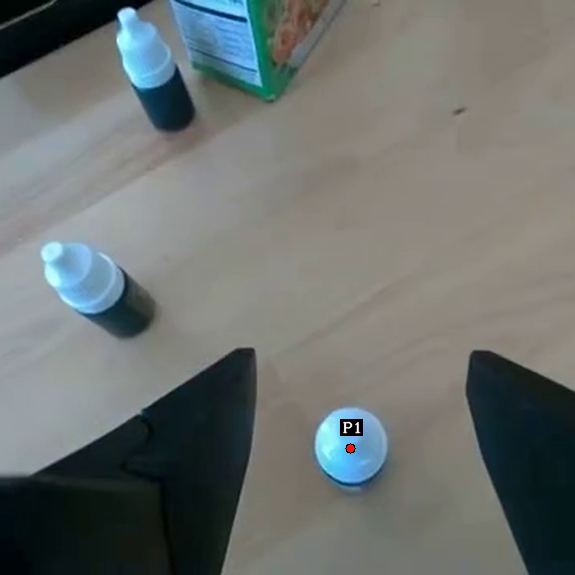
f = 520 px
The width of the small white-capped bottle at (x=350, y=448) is 0.021 metres.
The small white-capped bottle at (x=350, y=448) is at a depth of 0.141 metres.
